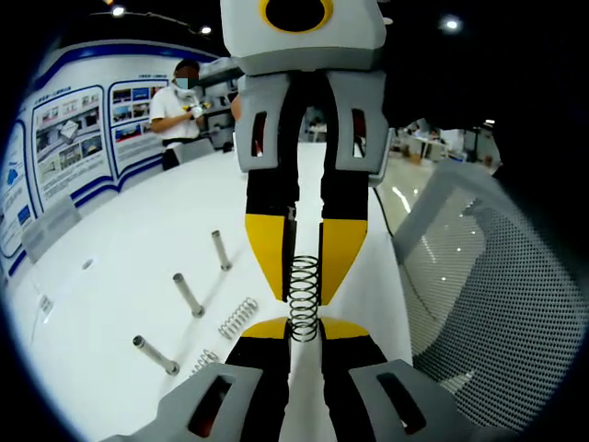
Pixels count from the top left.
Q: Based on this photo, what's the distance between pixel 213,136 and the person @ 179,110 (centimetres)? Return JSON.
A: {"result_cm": 114.1}
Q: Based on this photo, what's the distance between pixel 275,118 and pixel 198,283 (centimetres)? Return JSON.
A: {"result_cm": 22.9}
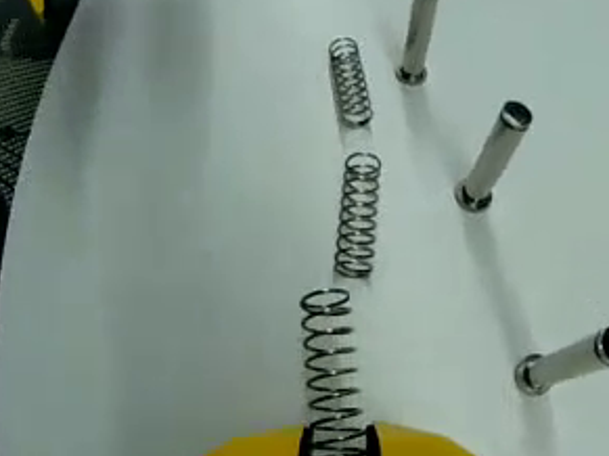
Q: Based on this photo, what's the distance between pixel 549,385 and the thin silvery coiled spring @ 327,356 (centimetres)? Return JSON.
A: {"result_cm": 8.5}
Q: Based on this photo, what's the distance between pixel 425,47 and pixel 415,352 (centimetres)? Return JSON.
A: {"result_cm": 14.3}
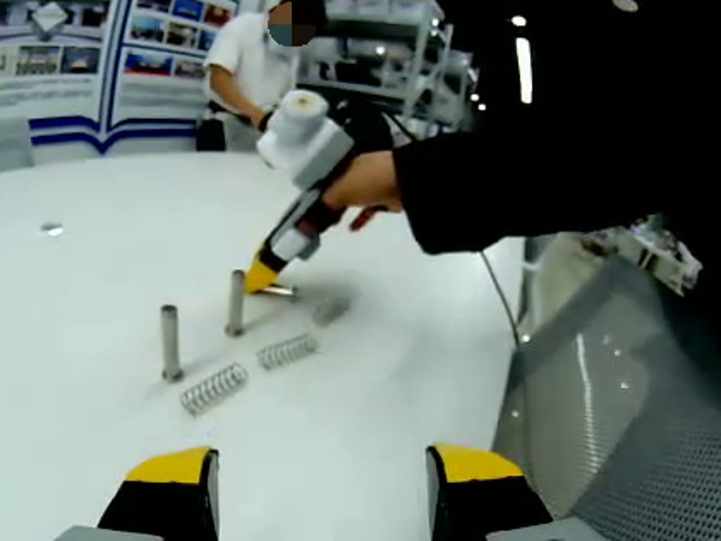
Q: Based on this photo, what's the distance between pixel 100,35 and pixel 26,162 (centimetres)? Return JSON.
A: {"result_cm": 132.4}
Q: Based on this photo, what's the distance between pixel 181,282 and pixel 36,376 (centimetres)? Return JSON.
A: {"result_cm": 19.3}
